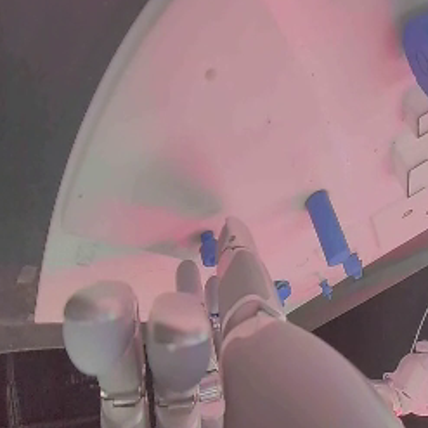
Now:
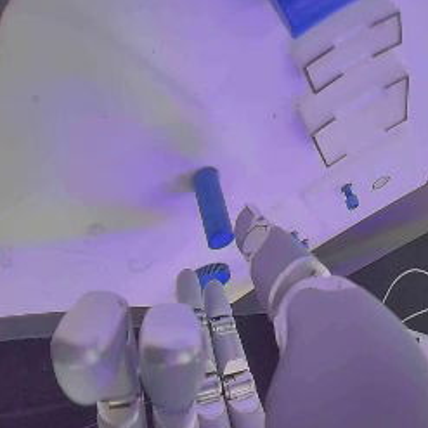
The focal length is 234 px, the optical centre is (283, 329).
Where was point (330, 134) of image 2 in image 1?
[419, 171]
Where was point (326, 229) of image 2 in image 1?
[378, 249]
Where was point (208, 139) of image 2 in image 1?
[323, 163]
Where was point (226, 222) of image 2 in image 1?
[341, 241]
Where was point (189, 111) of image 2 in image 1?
[319, 135]
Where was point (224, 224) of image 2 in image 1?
[340, 243]
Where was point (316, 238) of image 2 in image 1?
[368, 257]
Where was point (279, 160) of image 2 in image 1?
[366, 187]
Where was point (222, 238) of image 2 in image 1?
[339, 257]
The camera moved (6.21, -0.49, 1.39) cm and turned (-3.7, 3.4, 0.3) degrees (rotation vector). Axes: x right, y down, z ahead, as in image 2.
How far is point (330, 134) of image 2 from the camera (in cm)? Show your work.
Match in image 1: (419, 171)
Lens distortion: too large to triangulate
Depth by eye ~ 12.5 cm
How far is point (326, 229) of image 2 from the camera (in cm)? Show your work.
Match in image 1: (378, 249)
Lens distortion: too large to triangulate
Depth by eye ~ 30.9 cm
